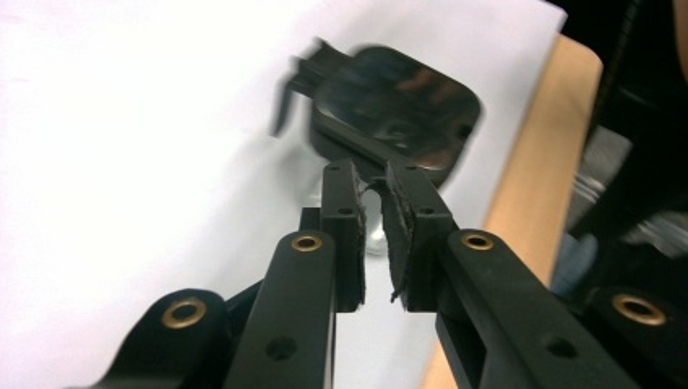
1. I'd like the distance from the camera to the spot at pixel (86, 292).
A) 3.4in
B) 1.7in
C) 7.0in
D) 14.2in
C
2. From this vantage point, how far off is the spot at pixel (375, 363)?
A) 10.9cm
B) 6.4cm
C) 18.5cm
C
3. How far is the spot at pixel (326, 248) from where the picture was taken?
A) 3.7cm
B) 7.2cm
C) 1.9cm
B
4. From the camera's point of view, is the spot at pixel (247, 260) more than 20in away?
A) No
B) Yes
A
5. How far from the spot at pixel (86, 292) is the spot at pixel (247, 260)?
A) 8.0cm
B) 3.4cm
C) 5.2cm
A
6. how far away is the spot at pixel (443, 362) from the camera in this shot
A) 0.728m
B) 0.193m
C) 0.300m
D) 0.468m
B
